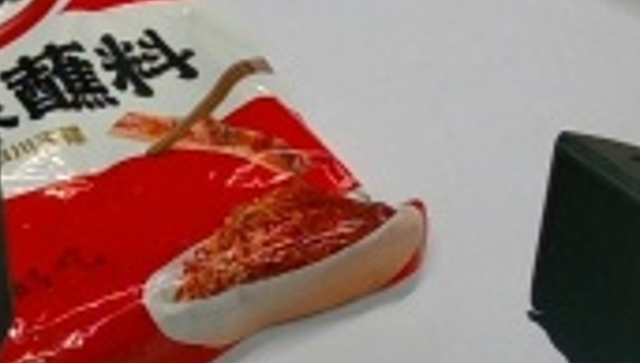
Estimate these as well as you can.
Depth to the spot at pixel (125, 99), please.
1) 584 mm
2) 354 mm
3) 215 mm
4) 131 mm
3
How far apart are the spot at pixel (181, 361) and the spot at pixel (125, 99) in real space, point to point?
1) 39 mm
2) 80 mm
2
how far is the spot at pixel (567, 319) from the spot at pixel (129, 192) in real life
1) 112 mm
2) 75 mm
1
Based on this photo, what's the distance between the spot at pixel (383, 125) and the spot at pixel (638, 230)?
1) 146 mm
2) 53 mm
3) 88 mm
1
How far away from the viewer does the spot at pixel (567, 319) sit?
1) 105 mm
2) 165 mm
1
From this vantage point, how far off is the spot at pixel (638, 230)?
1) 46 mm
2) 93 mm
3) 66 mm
2
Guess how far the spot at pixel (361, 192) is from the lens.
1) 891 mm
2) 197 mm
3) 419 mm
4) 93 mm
2
